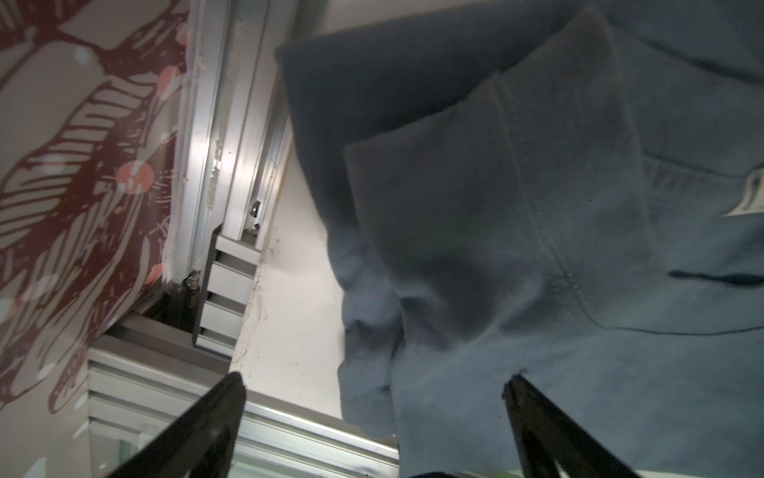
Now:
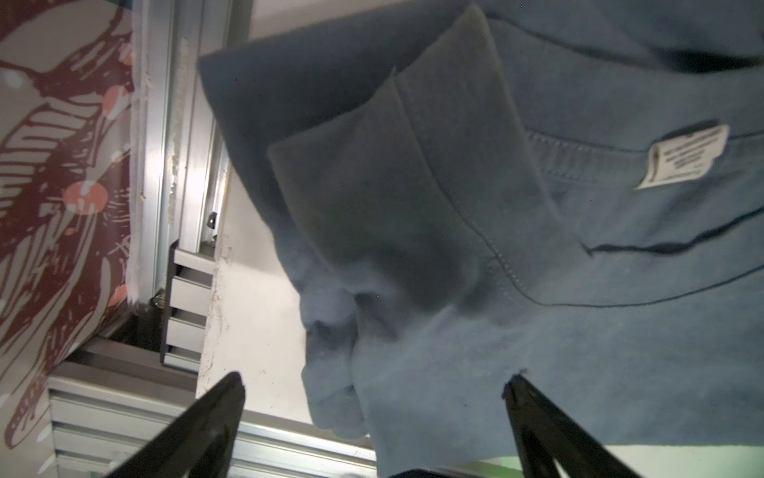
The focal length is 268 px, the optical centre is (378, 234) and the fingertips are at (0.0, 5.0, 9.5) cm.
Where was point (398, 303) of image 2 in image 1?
[452, 312]
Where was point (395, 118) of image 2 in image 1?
[492, 127]
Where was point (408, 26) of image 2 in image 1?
[506, 26]
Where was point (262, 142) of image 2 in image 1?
[334, 139]
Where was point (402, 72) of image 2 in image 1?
[502, 76]
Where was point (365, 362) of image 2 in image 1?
[407, 367]
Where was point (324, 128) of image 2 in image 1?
[408, 131]
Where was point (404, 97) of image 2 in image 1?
[505, 105]
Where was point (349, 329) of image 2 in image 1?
[391, 332]
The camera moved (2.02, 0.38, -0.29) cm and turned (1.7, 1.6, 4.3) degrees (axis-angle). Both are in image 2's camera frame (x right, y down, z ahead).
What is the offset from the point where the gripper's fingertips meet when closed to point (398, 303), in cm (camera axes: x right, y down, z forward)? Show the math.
Match in image 1: (452, 312)
Lens distortion: small
Corrected for the turn = (452, 312) rotated by (-1.7, -1.6, -4.3) degrees = (451, 315)
Disparity in x = 451 − 398 = 53 px
Pixels from centre = 451 − 378 = 73 px
Depth = (focal length × move right − pixels from centre × move ahead) ÷ disparity = (268 × 2.02 − 73 × (-0.29)) ÷ 53 = (541.36 − (-21.17)) ÷ 53 = 562.53 ÷ 53 = 10.6 cm
Right of the camera ≈ 0.8 cm
Down from the camera ≈ 2.5 cm
Offset = (right, down, depth) − fingertips = (0.8, 2.5, 10.6) − (0.0, 5.0, 9.5) = (0.8, -2.5, 1.1) cm
Between the fingers? no
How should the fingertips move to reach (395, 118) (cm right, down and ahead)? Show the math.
Match in image 1: (492, 127)
Lens distortion: small
Corrected for the turn = (492, 127) rotated by (-1.7, -1.6, -4.3) degrees = (474, 129)
Disparity in x = 474 − 395 = 79 px
Pixels from centre = 474 − 378 = 96 px
Depth = (focal length × move right − pixels from centre × move ahead) ÷ disparity = (268 × 2.02 − 96 × (-0.29)) ÷ 79 = (541.36 − (-27.84)) ÷ 79 = 569.2 ÷ 79 = 7.2 cm
Right of the camera ≈ 0.4 cm
Down from the camera ≈ -2.9 cm
Offset = (right, down, depth) − fingertips = (0.4, -2.9, 7.2) − (0.0, 5.0, 9.5) = (0.4, -7.9, -2.3) cm
Between the fingers? no
